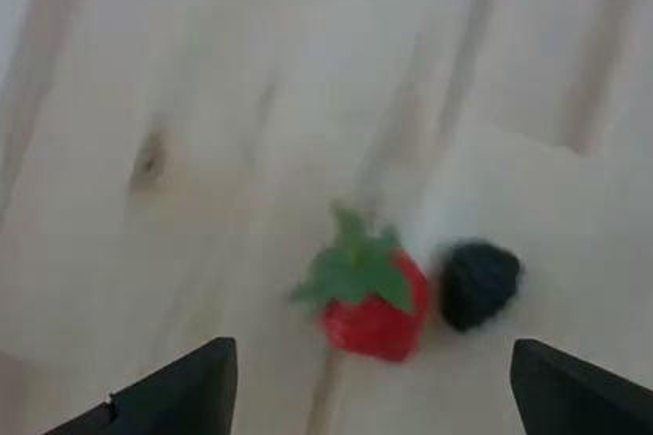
Give a pixel on a red strawberry, and its distance along the optical axis in meters. If something is missing from the image, reply "not visible".
(369,302), 0.140 m
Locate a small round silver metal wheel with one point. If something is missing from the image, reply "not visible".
not visible
